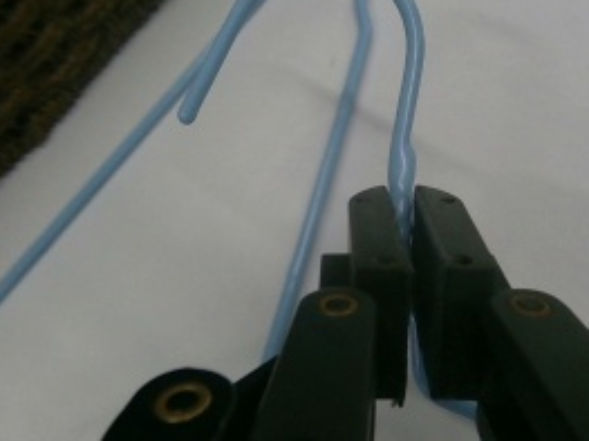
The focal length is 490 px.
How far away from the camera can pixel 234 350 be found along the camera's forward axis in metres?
0.15

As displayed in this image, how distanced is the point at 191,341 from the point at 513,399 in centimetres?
11.5

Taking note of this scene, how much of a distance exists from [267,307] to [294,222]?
1.10 inches

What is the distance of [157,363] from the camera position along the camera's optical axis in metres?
0.16

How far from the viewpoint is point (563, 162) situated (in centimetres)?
13.5

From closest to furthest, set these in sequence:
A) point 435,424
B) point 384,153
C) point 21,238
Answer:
point 435,424 < point 384,153 < point 21,238

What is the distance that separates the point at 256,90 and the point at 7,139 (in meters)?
0.10

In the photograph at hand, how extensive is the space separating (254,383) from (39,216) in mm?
159

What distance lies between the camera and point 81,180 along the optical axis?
0.19 m

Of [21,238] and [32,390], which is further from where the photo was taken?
[21,238]

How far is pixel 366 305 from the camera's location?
0.07 meters

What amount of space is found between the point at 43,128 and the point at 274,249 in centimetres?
11.0

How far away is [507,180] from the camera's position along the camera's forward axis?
14.0cm

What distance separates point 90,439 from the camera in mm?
161

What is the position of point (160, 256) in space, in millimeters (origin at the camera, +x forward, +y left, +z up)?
(172, 45, -12)

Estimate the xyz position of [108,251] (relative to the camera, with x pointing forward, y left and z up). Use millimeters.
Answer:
(179, 64, -11)

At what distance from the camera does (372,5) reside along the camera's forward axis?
173mm

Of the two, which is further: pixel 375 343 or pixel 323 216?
pixel 323 216

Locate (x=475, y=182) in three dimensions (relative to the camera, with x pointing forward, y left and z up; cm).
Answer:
(14.3, -5.5, 1.2)

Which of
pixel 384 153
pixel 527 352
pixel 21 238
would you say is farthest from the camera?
pixel 21 238

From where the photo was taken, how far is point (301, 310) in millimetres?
72

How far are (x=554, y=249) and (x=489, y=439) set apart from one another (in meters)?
0.08
